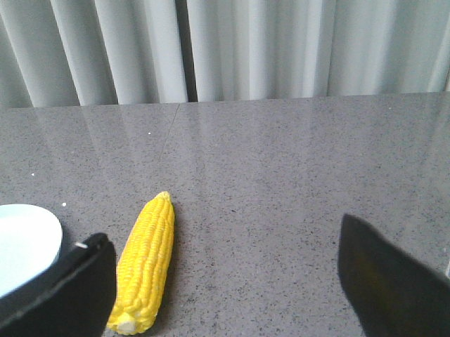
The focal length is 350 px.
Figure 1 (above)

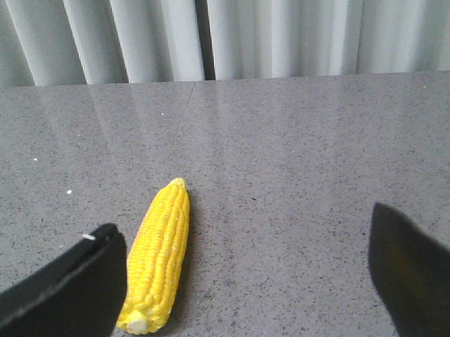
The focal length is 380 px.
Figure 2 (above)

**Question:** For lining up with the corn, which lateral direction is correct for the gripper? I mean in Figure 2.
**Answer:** Left

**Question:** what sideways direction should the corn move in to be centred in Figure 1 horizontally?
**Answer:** Right

